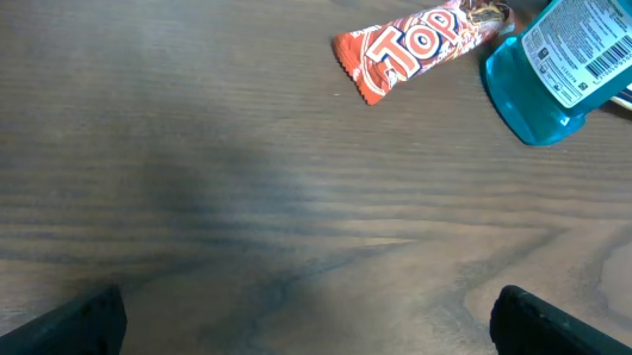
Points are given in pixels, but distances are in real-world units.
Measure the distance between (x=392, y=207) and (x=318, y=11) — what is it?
0.501ft

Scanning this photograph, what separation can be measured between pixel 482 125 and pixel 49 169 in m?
0.261

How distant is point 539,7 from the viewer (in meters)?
0.362

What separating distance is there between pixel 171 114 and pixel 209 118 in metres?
0.020

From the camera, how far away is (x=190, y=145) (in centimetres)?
20.3

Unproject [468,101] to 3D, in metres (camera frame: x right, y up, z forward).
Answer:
(0.108, 0.054, 0.278)

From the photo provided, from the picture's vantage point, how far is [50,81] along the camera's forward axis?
0.195 metres

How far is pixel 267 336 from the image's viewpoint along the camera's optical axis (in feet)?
0.571

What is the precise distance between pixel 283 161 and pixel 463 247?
0.373ft

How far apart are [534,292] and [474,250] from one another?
42 millimetres

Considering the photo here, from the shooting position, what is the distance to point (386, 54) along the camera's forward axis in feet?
0.821

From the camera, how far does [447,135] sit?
0.848 ft

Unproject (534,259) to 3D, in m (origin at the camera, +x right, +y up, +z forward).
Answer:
(0.131, -0.049, 0.235)

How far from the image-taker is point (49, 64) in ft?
0.653

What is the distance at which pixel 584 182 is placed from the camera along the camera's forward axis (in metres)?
0.276

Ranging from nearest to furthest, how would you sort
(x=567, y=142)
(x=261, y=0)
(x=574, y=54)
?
(x=574, y=54)
(x=261, y=0)
(x=567, y=142)

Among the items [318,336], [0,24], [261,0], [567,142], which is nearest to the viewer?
[318,336]

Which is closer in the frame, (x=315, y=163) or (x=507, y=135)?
(x=315, y=163)

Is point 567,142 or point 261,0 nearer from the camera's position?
point 261,0

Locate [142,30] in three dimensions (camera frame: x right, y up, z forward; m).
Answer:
(-0.104, 0.088, 0.226)

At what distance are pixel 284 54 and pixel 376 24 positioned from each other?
83 mm

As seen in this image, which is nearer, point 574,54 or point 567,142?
point 574,54

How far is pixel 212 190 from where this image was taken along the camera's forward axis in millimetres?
196
